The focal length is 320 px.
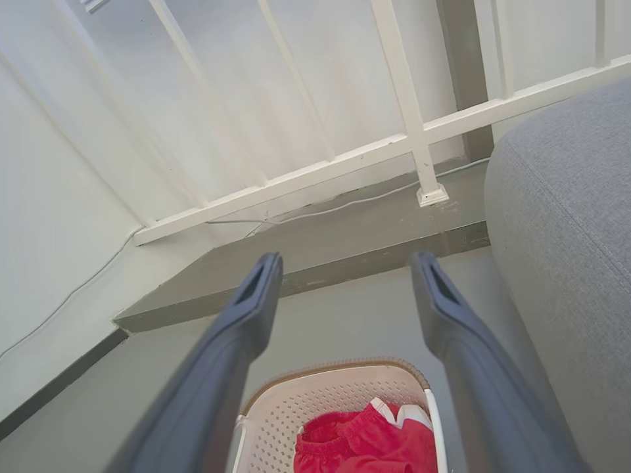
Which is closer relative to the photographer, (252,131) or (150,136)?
(150,136)

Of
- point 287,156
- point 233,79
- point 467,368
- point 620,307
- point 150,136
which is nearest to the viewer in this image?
point 467,368

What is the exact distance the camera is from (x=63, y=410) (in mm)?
911

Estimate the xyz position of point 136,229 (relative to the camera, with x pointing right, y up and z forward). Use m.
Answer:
(-0.539, 0.020, 0.994)

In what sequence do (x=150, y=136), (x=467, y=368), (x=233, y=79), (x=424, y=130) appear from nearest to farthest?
(x=467, y=368) → (x=424, y=130) → (x=150, y=136) → (x=233, y=79)

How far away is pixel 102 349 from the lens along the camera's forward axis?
103.5 centimetres

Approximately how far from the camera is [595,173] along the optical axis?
28.7cm

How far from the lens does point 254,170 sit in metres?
0.830

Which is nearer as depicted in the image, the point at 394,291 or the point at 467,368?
the point at 467,368

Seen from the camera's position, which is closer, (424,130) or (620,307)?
(620,307)

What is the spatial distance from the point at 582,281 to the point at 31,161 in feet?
3.651

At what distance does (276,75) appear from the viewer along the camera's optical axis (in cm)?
91.5

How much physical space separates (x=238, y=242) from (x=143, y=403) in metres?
0.520

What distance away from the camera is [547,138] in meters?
0.364

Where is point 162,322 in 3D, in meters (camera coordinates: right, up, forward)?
(-0.468, -0.264, 1.007)

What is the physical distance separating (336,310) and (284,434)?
299 millimetres

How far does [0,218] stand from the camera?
2.668 feet

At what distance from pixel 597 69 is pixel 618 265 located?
2.002 ft

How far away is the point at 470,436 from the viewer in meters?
0.063

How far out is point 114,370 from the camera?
0.952 metres

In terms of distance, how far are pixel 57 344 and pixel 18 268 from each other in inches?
10.11

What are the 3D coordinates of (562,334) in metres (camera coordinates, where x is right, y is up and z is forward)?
(0.238, -0.095, 0.293)

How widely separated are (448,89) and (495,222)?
60.7 cm
